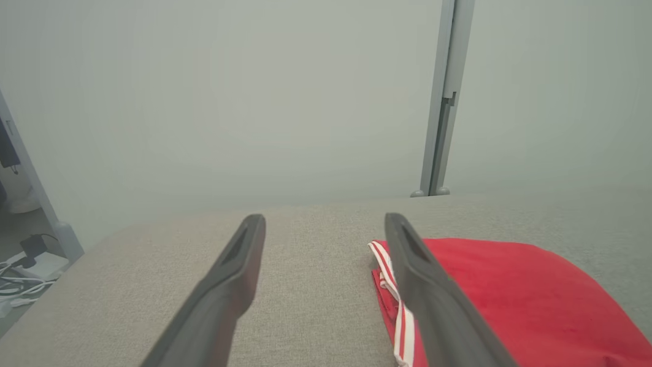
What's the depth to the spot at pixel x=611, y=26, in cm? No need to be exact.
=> around 70 cm
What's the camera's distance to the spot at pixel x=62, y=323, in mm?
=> around 302 mm
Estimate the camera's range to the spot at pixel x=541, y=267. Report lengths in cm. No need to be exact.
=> around 28 cm
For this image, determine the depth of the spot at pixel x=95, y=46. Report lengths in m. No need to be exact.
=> around 0.61 m
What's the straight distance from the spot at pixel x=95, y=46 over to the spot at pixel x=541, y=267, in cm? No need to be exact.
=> around 84 cm
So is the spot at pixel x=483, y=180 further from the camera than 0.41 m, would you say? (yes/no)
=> yes
